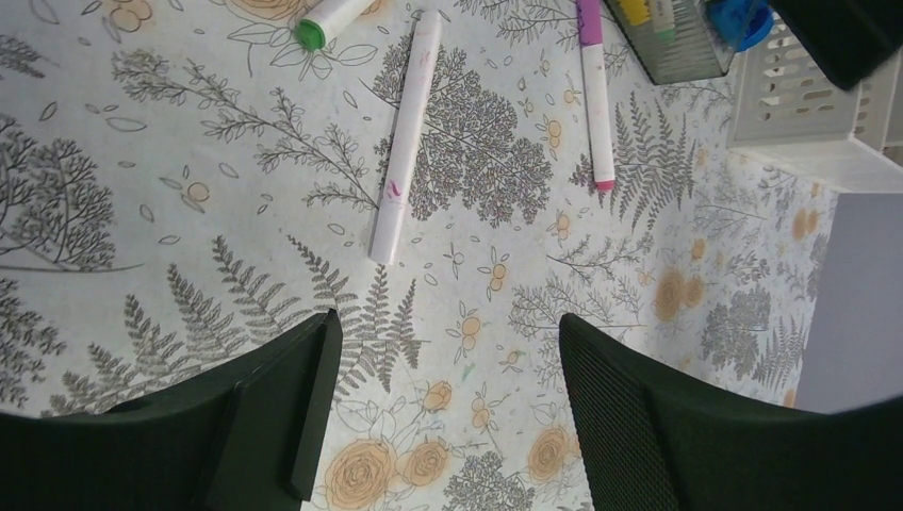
[request] In image coordinates where x increases rightward, what sign, positive or negative, does the horizontal displacement from the purple marker @ column 591, row 96 to the white pen @ column 427, row 31 have?
Options: positive | negative
[reply] negative
[request] Which way would you flick the purple marker @ column 591, row 96, right or left from the camera's view, to widen its gap to the white pen @ column 427, row 31?
Options: left | right
[reply] right
